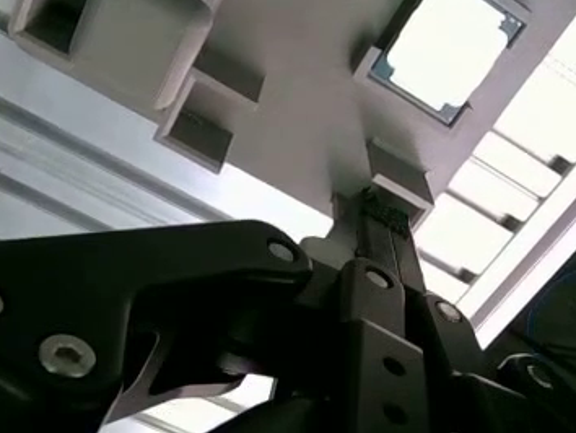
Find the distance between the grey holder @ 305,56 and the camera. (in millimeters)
306 millimetres
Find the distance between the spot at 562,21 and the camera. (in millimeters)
295 millimetres
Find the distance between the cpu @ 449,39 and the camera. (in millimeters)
286 millimetres
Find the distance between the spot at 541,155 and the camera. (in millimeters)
331 millimetres
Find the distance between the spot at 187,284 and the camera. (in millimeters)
101 millimetres
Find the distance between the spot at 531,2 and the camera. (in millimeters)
290 millimetres
